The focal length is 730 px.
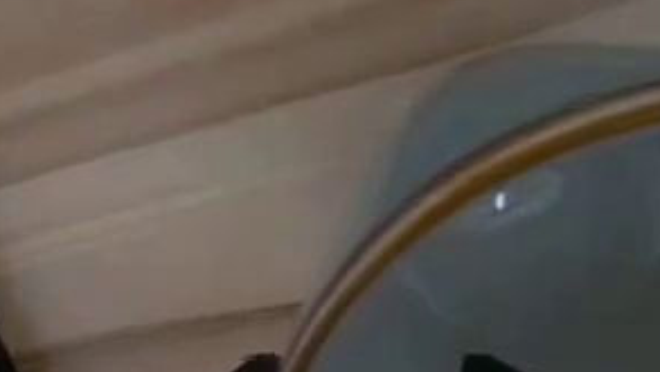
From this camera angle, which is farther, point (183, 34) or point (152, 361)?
point (152, 361)

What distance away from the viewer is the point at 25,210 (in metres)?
0.20

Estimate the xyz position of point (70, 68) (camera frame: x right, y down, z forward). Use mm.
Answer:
(-65, -29, 185)

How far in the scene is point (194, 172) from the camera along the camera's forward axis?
0.625 ft

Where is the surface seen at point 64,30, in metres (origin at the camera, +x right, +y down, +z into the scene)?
(-0.065, -0.038, 0.183)

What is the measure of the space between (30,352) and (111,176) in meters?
0.06

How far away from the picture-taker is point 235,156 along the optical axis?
7.42 inches

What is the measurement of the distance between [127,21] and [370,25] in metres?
0.06

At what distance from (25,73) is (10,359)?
0.281 ft

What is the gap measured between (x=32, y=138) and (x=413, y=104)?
0.10 meters

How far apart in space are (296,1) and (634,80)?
8.1 centimetres

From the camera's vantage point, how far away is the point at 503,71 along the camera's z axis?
0.18 meters

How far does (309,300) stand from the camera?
0.648 feet

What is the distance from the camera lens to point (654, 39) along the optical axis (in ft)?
0.56

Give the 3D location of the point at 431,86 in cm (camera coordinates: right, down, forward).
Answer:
(2.4, -2.3, 17.9)

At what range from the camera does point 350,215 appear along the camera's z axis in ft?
0.62

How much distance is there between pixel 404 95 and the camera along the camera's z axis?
181 mm

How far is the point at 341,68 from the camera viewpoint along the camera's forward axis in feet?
0.59

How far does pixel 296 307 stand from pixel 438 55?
0.08 m
